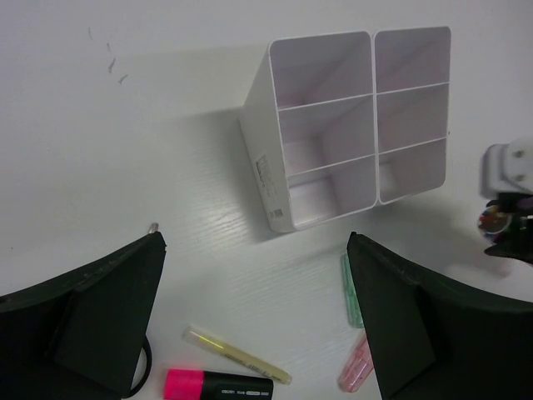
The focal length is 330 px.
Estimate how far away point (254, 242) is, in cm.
35.1
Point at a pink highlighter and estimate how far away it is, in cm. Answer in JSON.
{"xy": [358, 368], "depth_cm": 35.8}
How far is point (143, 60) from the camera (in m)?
0.346
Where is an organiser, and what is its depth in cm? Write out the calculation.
Position in the image: (345, 120)
Opposite edges: (245, 139), (447, 118)
Span in the image = sqrt((447 - 245)**2 + (139 - 118)**2) = 203 px
Physical span ~ 21.1 cm
Depth = focal length * physical span / span in the image = 330 * 21.1 / 203 = 34.3 cm
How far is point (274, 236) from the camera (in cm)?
35.9
